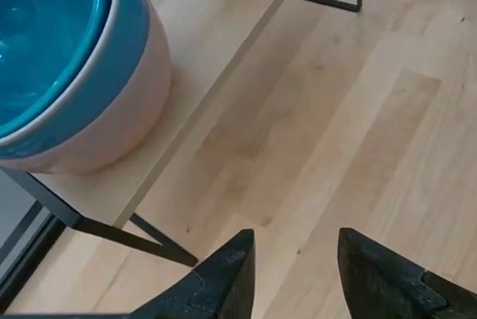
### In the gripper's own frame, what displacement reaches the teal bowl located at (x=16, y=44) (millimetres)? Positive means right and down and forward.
[-200, -73, 170]

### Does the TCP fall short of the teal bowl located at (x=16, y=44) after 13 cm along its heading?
yes

